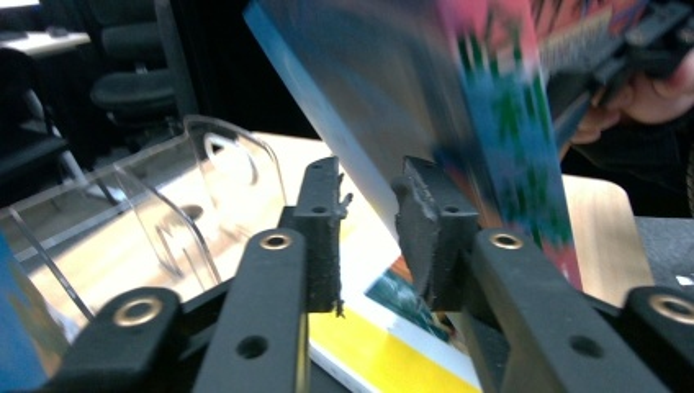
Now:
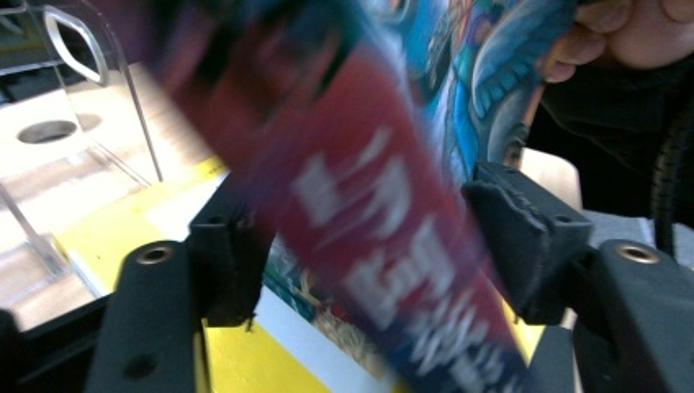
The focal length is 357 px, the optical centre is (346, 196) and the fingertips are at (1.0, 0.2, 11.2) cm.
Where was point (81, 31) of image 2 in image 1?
[235, 149]
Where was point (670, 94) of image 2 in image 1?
[681, 132]
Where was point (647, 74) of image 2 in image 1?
[659, 127]
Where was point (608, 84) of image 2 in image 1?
[630, 137]
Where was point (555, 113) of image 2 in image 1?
[592, 158]
